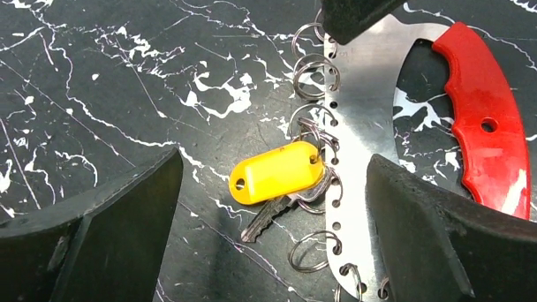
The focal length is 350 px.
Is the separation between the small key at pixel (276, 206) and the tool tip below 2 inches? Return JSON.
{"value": true}
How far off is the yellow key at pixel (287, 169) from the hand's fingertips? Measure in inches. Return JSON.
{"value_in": 0.5}
